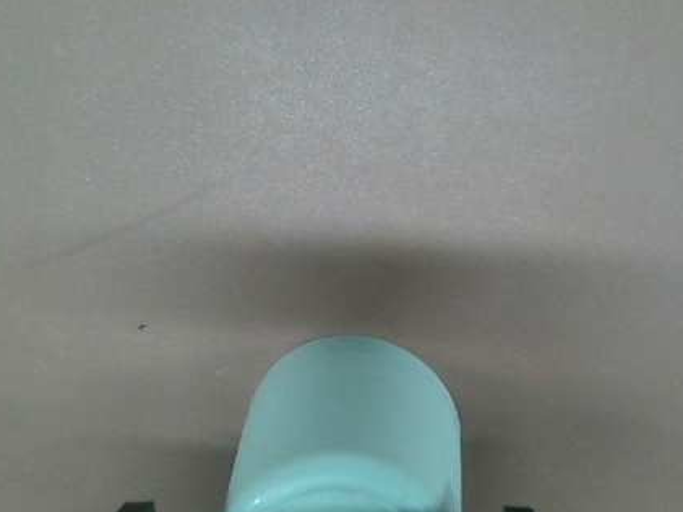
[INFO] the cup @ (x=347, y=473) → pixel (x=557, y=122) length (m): 0.130
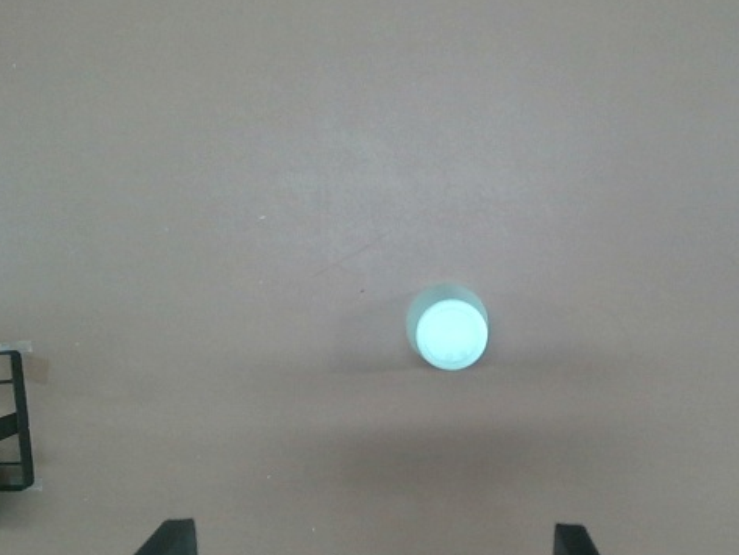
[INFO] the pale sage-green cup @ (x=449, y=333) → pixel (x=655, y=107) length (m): 0.280
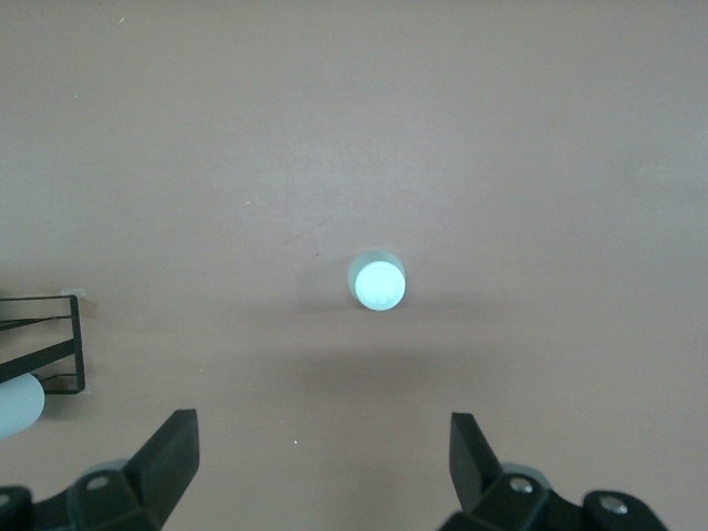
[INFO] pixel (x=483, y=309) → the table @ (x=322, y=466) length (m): 0.306
